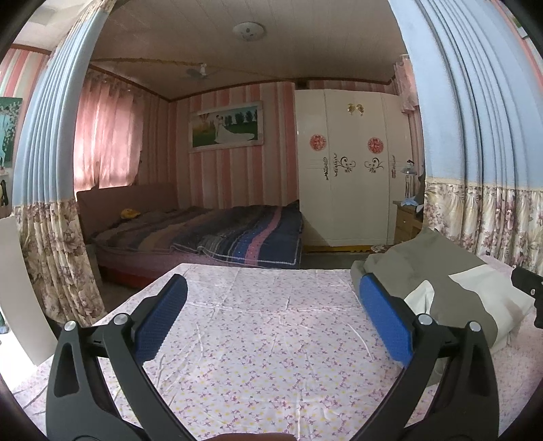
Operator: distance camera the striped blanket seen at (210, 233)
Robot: Approximately 1.63 m.
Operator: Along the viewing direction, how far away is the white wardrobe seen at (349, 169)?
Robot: Approximately 2.42 m.
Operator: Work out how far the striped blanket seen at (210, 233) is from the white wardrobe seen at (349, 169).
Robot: Approximately 1.80 m.
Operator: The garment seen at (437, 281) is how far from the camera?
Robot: Approximately 0.24 m.
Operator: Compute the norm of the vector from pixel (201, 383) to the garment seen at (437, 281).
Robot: Approximately 0.36 m.
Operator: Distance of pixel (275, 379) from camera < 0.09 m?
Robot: Nope.
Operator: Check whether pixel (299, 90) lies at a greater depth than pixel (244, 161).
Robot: Nope.
